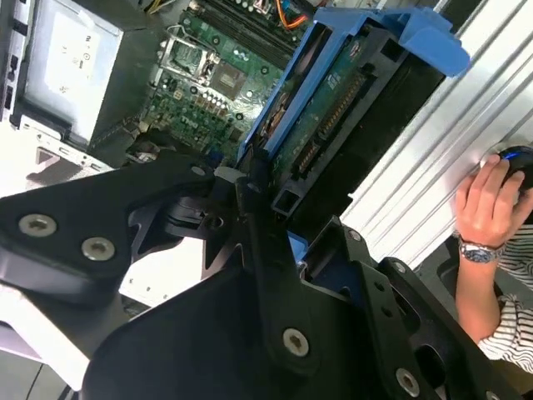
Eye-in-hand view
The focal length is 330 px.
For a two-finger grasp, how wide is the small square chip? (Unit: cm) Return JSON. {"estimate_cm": 4.3}
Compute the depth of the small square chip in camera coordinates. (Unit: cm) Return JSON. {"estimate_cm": 46.1}
